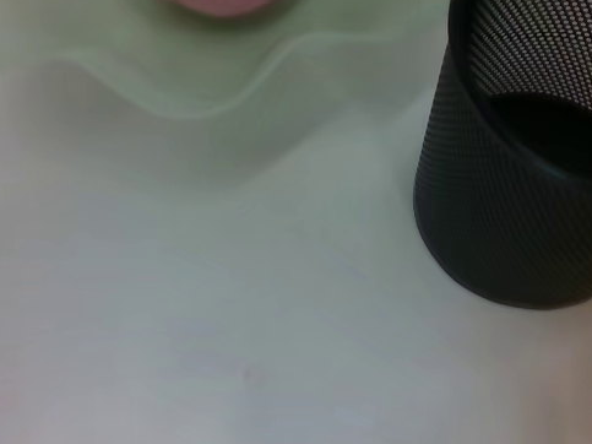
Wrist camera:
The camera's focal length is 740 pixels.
Q1. the surface at column 273, row 298 further than 10 cm from cam
A1. yes

Q2. I'd like to know which is nearer the camera: the surface at column 500, row 239 or the surface at column 580, row 79.
A2. the surface at column 500, row 239

Q3. Depth to the surface at column 82, row 328, please.
A3. 25.4 cm

Q4. How far does the surface at column 576, row 261 lie from the point of view of this shot?
A4. 19.8 cm

Q5. Tell me the distance from the viewpoint to the surface at column 412, row 326.
A5. 24.8 cm

Q6. Checking: how far is the surface at column 412, row 326 from the surface at column 417, row 225?
A6. 3.6 cm

Q7. How far off is the surface at column 417, row 225 from whoever took this picture?
A7. 25.9 cm

Q8. distance the surface at column 500, row 239 and the surface at column 82, row 328
A8. 14.1 cm

